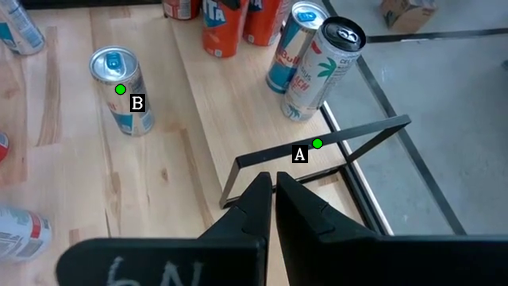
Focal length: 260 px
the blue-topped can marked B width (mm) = 54
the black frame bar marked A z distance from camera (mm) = 241
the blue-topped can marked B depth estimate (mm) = 297
